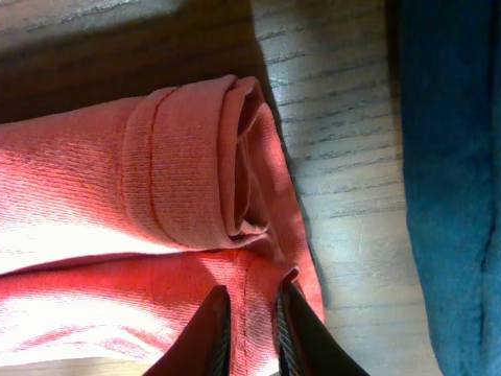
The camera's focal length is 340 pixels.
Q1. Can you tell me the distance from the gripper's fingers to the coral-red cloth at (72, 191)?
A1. 5.7 centimeters

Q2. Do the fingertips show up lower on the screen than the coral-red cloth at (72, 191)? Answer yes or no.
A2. Yes

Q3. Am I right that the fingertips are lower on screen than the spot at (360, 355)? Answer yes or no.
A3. No

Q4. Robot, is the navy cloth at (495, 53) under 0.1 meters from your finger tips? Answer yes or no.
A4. Yes

